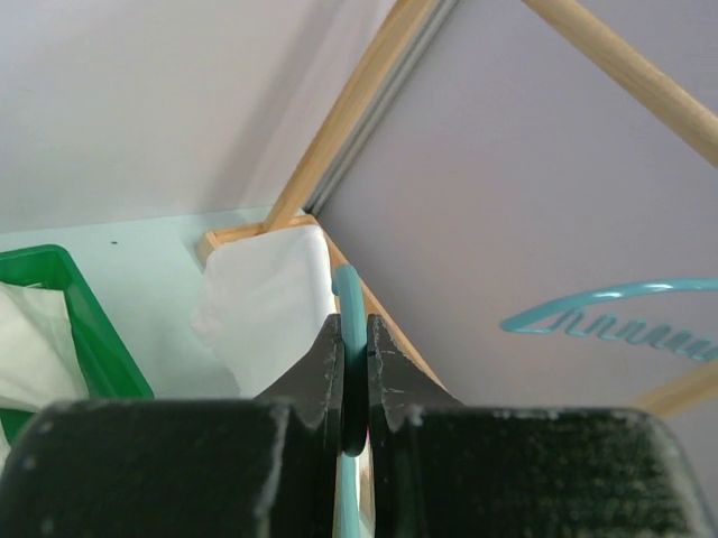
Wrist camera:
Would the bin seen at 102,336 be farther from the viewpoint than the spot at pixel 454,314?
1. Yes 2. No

2. No

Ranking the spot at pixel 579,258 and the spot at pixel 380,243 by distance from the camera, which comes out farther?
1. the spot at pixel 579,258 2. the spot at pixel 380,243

2. the spot at pixel 380,243

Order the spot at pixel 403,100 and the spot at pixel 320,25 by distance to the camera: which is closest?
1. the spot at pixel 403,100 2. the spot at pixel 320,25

2. the spot at pixel 320,25

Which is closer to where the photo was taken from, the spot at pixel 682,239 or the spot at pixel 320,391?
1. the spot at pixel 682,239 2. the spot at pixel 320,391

2. the spot at pixel 320,391

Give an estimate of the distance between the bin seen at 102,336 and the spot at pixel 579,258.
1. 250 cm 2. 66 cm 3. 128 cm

2. 66 cm

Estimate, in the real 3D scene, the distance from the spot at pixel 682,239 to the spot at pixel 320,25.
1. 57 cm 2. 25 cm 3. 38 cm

1. 57 cm

